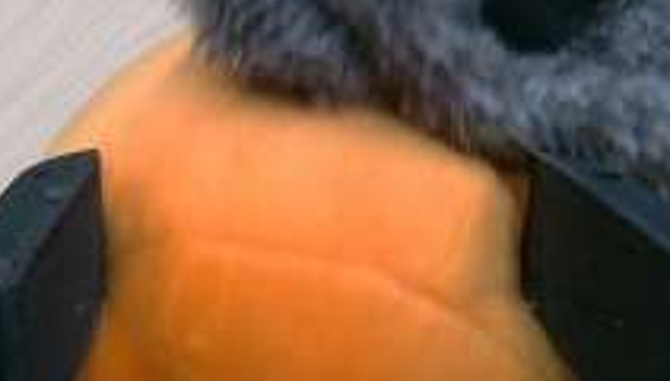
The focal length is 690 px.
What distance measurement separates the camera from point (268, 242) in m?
0.09

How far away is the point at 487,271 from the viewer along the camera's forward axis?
8.9 cm

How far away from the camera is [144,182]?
91mm

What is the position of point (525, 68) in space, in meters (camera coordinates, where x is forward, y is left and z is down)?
(0.106, -0.028, -0.018)

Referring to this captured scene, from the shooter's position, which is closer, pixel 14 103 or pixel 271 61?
pixel 271 61

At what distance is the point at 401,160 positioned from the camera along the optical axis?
0.331 feet

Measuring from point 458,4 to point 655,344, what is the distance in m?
0.05

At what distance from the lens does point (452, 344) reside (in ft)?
0.28

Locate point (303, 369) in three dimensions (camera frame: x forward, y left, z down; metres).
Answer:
(0.084, 0.004, 0.021)

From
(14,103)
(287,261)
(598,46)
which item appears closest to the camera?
(287,261)

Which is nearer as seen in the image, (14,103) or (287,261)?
(287,261)

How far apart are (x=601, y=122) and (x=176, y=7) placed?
23.1 cm

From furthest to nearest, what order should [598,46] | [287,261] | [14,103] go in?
[14,103] > [598,46] > [287,261]

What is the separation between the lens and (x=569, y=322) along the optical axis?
8.6 centimetres

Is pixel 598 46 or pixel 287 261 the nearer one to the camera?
pixel 287 261

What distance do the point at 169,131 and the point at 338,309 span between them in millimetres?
33

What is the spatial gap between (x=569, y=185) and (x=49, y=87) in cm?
23.2

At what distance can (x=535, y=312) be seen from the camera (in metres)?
0.09

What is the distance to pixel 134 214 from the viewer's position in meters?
0.09

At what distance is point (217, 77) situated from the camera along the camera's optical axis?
0.317ft

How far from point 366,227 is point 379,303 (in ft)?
0.04

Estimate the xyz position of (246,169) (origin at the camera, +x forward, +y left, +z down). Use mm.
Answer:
(101, 13, -3)
